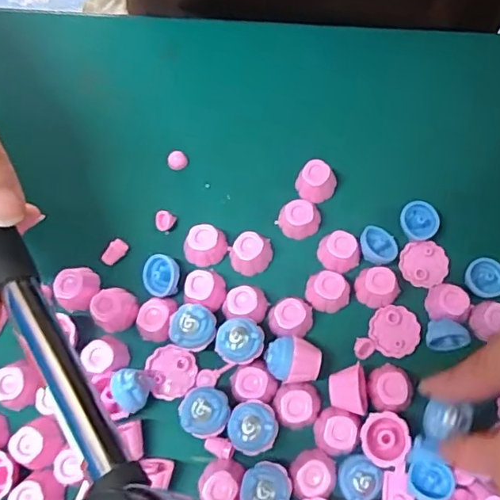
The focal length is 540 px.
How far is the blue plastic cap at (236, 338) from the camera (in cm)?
23.3
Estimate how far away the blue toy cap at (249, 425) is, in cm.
22.1
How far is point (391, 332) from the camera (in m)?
0.248
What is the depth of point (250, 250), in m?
0.252
